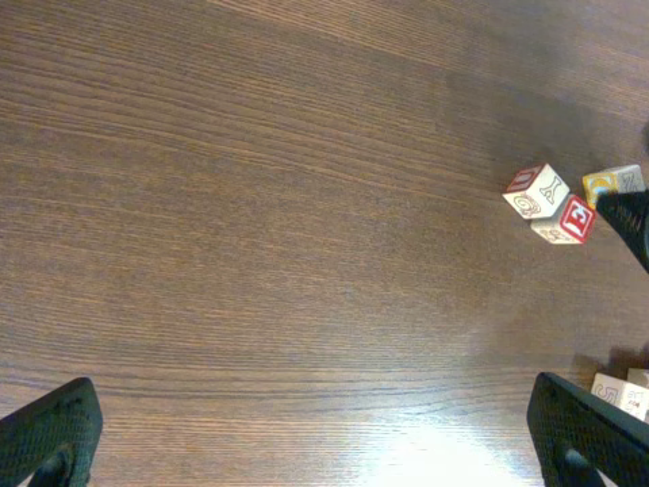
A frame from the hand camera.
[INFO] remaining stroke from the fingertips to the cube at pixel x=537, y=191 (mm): 250
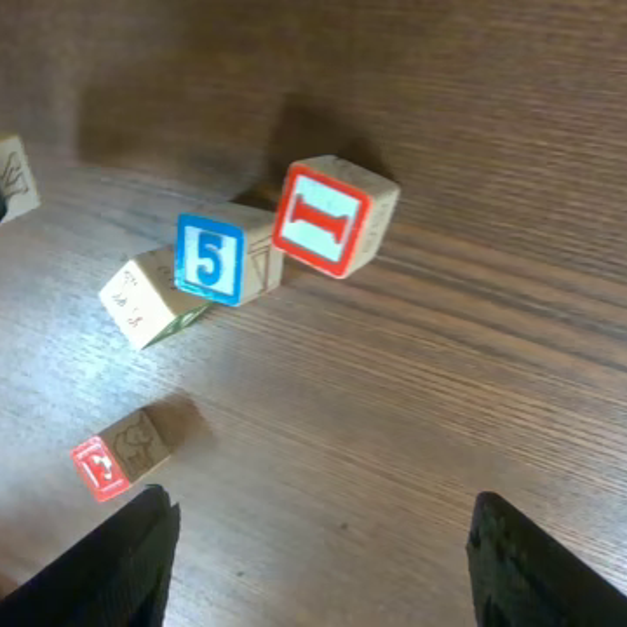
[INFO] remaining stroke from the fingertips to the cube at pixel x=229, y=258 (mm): 120
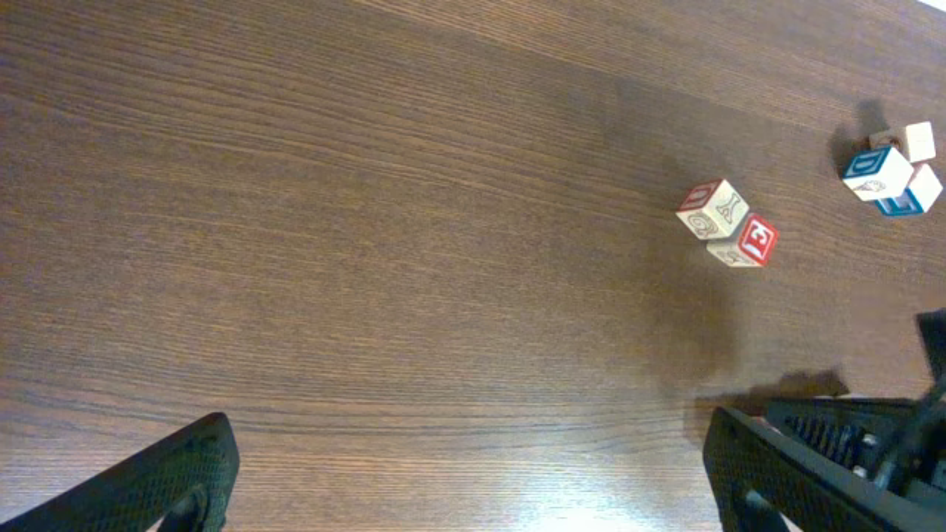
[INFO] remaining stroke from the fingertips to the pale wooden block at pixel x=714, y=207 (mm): 250
